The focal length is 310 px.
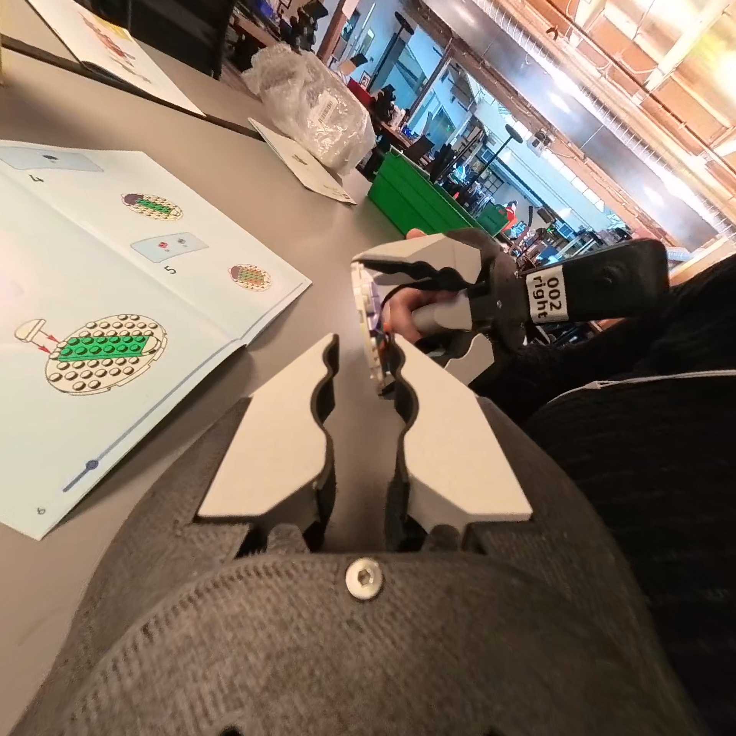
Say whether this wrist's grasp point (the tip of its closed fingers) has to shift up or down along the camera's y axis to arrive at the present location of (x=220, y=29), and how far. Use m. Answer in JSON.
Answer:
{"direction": "up", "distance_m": 1.752}

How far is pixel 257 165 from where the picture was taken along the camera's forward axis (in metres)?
0.40

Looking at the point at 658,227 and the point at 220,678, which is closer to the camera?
the point at 220,678

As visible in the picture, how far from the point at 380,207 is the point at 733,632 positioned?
0.72 m

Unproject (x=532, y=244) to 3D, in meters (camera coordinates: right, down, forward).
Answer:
(2.561, -1.923, 4.804)

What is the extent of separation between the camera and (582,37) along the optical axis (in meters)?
4.08

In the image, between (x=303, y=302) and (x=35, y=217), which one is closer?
(x=35, y=217)

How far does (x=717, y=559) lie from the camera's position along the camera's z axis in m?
0.13

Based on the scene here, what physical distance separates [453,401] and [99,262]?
0.17 meters

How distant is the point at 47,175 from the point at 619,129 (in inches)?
249.53

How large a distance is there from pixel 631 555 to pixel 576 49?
657.9 centimetres

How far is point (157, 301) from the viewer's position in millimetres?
153

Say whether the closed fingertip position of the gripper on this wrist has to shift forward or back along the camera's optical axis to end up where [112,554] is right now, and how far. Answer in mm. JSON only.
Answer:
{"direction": "back", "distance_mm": 96}

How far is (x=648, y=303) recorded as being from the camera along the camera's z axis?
17.7cm

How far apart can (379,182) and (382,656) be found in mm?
753

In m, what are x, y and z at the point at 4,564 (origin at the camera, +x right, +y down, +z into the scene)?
(-0.104, 0.056, 0.088)

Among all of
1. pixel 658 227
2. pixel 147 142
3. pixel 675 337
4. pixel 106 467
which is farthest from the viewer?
pixel 658 227

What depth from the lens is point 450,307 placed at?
0.743ft

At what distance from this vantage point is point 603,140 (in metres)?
4.58

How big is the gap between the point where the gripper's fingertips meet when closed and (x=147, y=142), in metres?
0.29

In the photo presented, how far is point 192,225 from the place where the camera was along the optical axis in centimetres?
23.6

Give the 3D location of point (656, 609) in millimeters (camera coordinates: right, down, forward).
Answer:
(121, 101, 129)

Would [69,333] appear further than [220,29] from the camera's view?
No

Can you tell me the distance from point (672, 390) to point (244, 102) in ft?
2.41

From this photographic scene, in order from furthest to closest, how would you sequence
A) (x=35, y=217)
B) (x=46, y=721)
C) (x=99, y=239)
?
(x=99, y=239)
(x=35, y=217)
(x=46, y=721)

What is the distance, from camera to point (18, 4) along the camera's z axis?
0.29 meters

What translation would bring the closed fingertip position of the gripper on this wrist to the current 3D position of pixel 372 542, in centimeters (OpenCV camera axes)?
(0.2, 10.7, 1.0)
